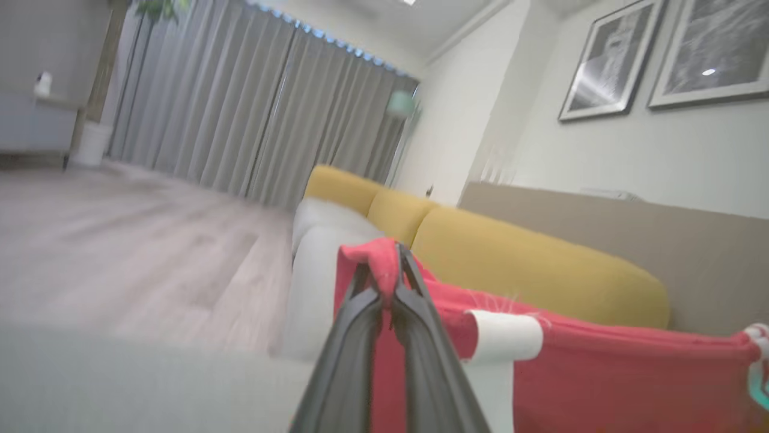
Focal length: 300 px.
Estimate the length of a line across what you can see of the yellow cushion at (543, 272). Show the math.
Real size ~ 110.3 cm
Edges: (416, 235), (669, 310)
Apparent size = sqrt((669 - 416)**2 + (310 - 235)**2) = 264 px
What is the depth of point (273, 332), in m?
1.098
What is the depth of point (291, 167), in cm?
343.8
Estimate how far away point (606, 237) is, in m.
1.011
